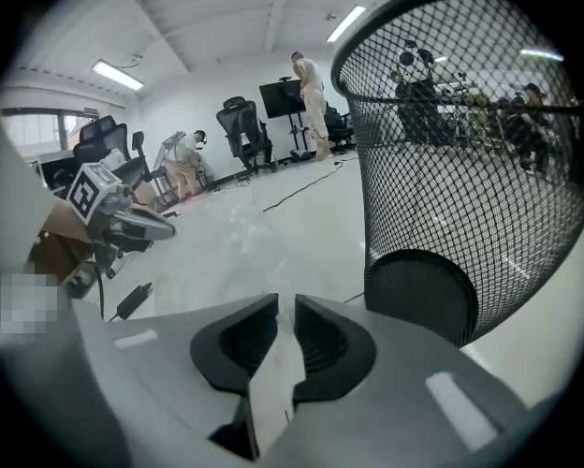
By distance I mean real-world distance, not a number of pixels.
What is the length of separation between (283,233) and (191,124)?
3602mm

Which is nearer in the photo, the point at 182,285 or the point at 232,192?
the point at 182,285

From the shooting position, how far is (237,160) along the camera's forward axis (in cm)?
282.7

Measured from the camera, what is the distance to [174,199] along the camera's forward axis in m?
2.624

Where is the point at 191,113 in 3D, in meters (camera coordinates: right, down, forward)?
(-2.141, -2.562, 2.029)

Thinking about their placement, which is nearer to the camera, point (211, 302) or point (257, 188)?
point (211, 302)

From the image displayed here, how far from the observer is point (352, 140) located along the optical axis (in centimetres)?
276.0

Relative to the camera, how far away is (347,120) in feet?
8.370

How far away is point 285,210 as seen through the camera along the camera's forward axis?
59.3 cm

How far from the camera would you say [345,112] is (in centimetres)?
276.4

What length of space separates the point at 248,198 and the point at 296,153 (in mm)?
2115

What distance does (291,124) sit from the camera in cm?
253.8

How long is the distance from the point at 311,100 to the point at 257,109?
144.0 cm

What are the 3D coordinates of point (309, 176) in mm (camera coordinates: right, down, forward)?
(143, -470, 1099)

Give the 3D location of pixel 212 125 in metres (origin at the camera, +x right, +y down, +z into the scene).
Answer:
(-1.680, -2.302, 2.307)

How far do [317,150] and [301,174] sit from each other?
1066 mm

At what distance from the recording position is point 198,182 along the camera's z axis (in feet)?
8.003

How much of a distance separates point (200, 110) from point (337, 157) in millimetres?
3001

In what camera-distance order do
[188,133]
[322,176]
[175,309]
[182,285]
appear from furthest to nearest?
[188,133], [322,176], [182,285], [175,309]

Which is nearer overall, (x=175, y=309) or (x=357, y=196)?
(x=175, y=309)

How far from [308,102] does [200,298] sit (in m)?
2.468

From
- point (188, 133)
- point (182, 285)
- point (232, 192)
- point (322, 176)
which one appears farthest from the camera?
point (188, 133)

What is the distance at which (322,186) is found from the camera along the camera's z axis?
0.761 metres
